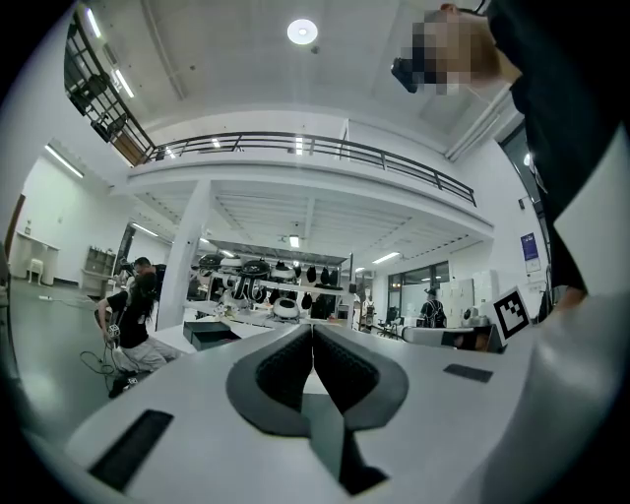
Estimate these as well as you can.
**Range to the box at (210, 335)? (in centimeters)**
It's roughly 66.1cm from the lens.

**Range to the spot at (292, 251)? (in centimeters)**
It's roughly 170.1cm from the lens.

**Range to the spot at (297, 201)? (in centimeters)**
It's roughly 246.4cm from the lens.

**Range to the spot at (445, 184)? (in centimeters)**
It's roughly 234.9cm from the lens.

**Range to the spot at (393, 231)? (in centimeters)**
It's roughly 301.5cm from the lens.

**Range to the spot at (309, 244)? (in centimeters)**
It's roughly 404.2cm from the lens.

